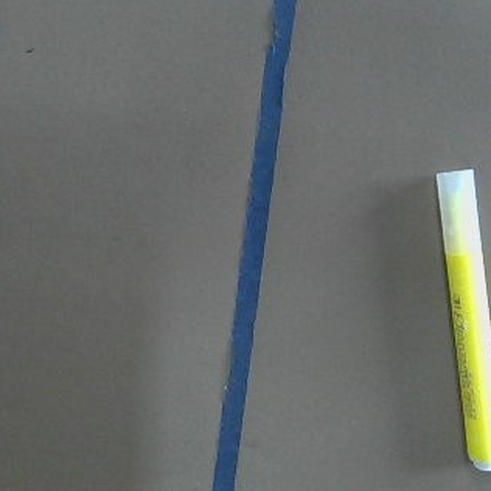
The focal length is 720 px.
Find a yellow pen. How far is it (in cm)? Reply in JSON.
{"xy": [456, 185], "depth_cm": 31.3}
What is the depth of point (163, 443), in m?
0.329
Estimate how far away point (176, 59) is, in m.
0.318
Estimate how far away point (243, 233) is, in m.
0.322
